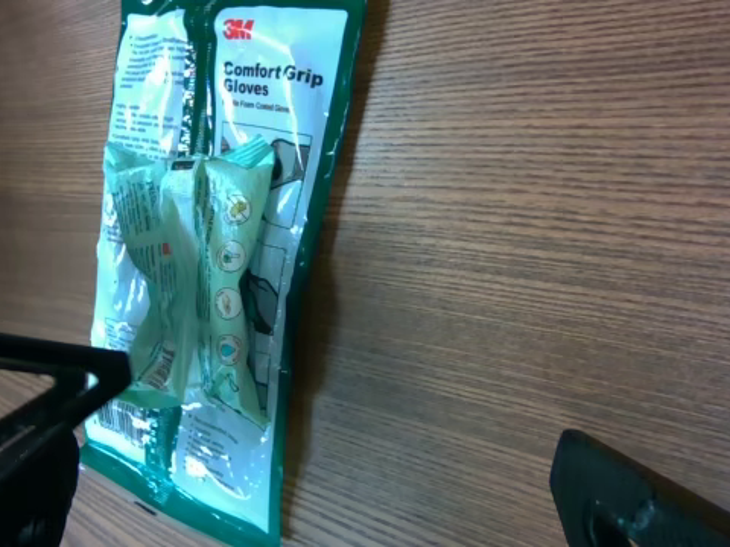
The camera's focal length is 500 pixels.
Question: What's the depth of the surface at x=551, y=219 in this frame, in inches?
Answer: Somewhere near 6.9 inches.

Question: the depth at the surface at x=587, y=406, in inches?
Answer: Around 7.0 inches.

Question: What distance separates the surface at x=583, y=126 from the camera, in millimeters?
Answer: I'd say 168 millimeters.

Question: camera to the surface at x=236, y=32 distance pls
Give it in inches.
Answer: Its depth is about 7.8 inches.

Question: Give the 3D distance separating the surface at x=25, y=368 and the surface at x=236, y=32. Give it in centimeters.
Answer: Straight line: 15.5 centimeters.

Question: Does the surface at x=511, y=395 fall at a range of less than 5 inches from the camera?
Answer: no

